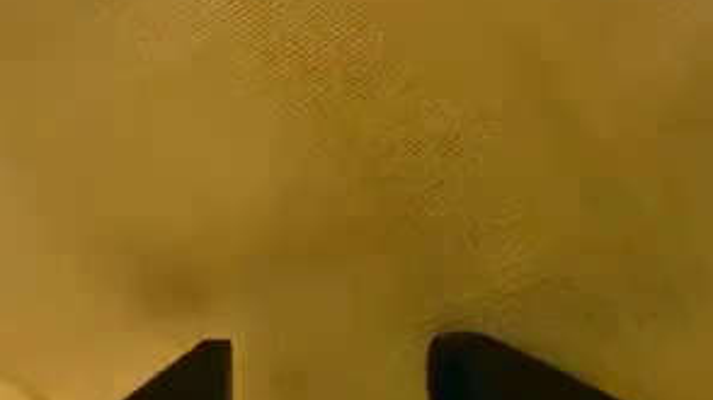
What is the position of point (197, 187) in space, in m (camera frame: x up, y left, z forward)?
(0.002, 0.021, 0.104)

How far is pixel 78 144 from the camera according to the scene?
10.4 cm

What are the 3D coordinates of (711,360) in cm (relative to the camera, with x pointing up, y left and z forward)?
(-2.2, -4.7, 11.0)

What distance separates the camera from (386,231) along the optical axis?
105 millimetres

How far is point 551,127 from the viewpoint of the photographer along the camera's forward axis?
0.100 metres

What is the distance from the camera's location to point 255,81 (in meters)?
0.098

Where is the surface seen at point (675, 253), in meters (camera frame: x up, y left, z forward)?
(-0.007, -0.041, 0.106)

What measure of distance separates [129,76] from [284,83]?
0.020 m

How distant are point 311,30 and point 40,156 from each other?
0.042 meters

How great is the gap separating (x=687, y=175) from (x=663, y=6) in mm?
22

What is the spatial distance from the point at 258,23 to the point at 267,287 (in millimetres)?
36

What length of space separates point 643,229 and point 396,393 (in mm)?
40

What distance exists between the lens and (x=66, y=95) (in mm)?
102

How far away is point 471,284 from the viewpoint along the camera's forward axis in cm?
10.8

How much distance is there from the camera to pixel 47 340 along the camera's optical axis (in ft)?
0.387

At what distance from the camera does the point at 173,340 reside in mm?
114

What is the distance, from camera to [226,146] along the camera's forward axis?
101mm
